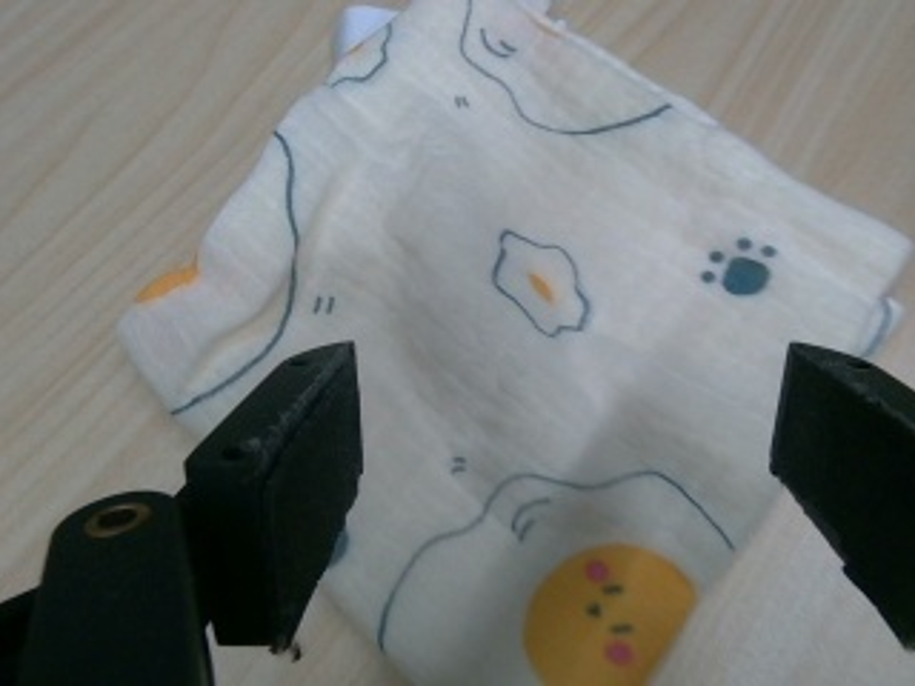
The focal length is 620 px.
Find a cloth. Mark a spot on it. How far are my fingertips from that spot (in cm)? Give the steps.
Where the fingertips would meet: at (567, 384), depth ≈ 11.4 cm
Cloth: at (498, 218), depth ≈ 17.3 cm
Forward = object depth - fingertip depth = 17.3 - 11.4 = 5.9 cm
Right of the fingertips ≈ -1.4 cm
Down from the fingertips ≈ -4.2 cm
Total distance = √(forward² + right² + down²) = √(5.9² + (-1.4)² + (-4.2)²) = 7.4 cm
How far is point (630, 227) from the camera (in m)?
0.164
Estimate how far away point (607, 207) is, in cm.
16.8
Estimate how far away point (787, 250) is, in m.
0.152
